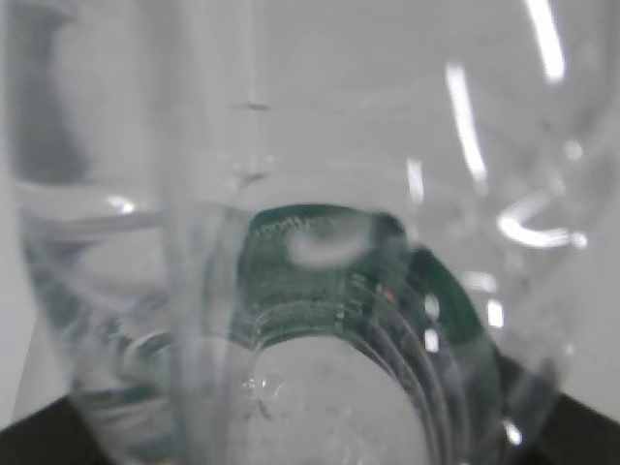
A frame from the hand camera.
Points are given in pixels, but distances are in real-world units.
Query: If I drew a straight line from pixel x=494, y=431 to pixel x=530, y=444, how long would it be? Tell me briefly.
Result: 0.012m
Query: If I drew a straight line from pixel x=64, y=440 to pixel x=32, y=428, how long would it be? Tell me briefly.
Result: 0.008m
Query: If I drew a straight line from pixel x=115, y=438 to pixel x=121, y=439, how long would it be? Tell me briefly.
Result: 0.002m
